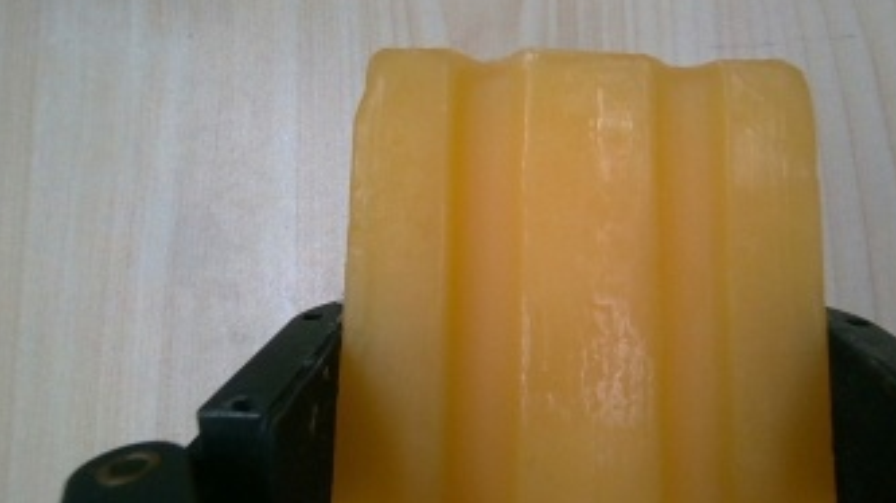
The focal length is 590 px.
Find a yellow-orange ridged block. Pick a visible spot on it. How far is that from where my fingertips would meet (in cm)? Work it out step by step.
Where the fingertips would meet: at (561, 324), depth ~ 11.2 cm
Yellow-orange ridged block: at (585, 458), depth ~ 7.2 cm
Forward = object depth - fingertip depth = 7.2 - 11.2 = -4.0 cm
Right of the fingertips ~ 0.0 cm
Down from the fingertips ~ 1.4 cm
Total distance = sqrt(forward**2 + right**2 + down**2) = sqrt((-4.0)**2 + 0.0**2 + 1.4**2) = 4.2 cm
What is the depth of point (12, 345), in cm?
17.3
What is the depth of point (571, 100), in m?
0.08
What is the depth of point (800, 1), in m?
0.19
